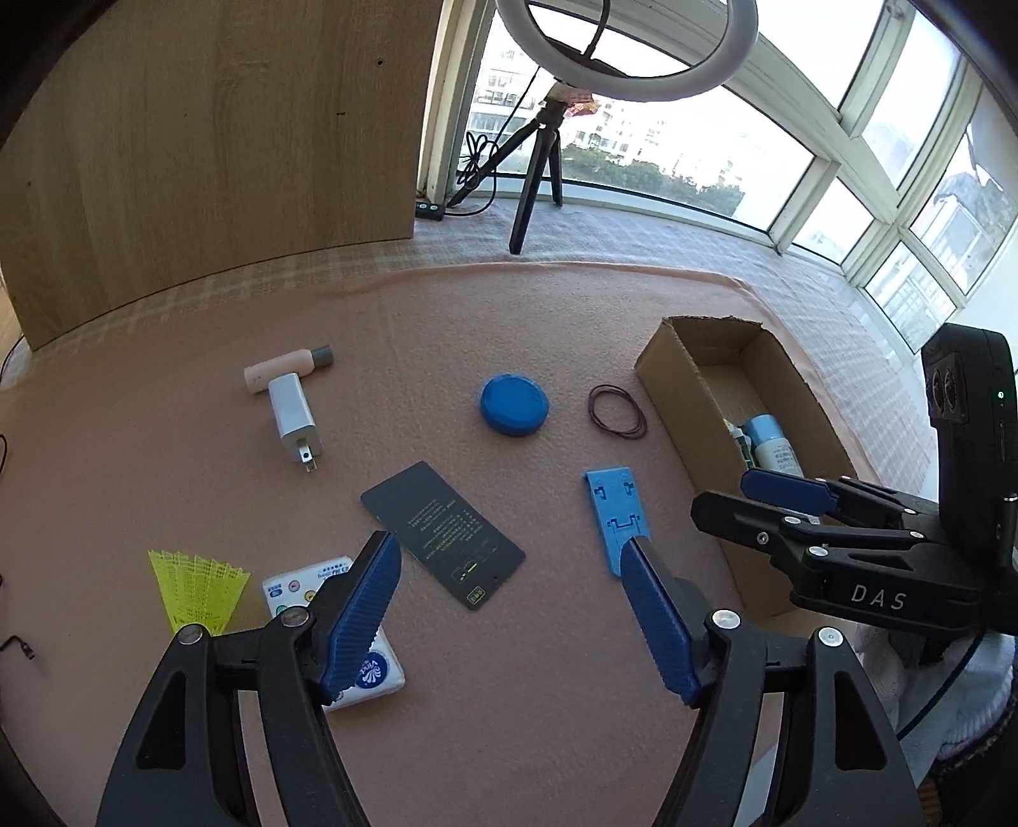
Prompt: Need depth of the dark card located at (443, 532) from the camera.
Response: The dark card located at (443, 532) appears at a camera distance of 231 mm.

